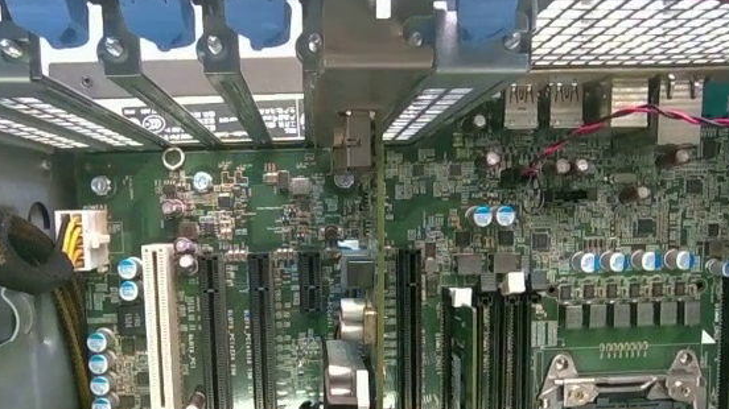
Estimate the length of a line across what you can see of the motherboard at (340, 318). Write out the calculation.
Actual size ~ 27.4 cm
Edge pixels: (88, 308), (720, 335)
Size in the image = sqrt((720 - 88)**2 + (335 - 308)**2) = 633 px
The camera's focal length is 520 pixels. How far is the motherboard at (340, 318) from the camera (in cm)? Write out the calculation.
Depth = focal length * actual size / size in the image = 520 * 27.4 / 633 = 22.5 cm
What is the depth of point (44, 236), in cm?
18.5
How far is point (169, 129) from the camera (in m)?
0.178
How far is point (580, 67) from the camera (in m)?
0.181
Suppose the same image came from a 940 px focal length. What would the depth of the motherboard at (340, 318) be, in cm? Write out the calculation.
Depth = focal length * actual size / size in the image = 940 * 27.4 / 633 = 40.7 cm
